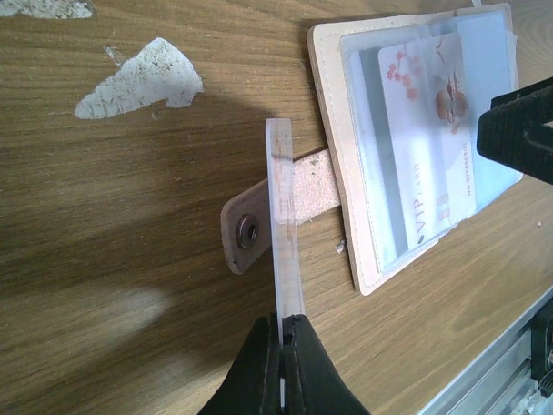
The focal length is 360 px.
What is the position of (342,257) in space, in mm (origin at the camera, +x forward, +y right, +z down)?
(143, 27, 20)

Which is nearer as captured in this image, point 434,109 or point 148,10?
point 148,10

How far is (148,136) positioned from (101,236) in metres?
0.029

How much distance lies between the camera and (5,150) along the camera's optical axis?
0.078 metres

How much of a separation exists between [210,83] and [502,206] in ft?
0.680

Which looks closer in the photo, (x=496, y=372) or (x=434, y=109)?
(x=434, y=109)

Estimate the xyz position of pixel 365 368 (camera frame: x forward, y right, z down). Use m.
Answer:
(0.157, 0.040, 0.071)

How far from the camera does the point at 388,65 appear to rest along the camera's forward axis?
139 millimetres

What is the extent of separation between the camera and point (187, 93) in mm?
101

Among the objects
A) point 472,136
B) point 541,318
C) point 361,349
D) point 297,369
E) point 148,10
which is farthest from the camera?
point 541,318

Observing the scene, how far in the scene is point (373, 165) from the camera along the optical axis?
0.451 ft

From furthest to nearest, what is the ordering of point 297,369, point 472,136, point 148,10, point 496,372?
1. point 496,372
2. point 472,136
3. point 148,10
4. point 297,369

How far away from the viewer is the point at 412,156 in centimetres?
15.0

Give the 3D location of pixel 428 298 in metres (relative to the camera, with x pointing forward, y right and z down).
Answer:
(0.183, 0.079, 0.047)

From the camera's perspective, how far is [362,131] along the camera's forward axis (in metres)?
0.133

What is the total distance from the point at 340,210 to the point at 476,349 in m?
0.157

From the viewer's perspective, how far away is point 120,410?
9.7 centimetres

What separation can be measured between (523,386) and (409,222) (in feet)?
0.721

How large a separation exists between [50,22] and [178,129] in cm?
3.7

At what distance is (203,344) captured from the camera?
0.110 metres

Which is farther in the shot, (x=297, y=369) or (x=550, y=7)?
(x=550, y=7)

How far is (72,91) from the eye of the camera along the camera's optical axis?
8.5 cm

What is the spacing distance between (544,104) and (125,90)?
124 millimetres
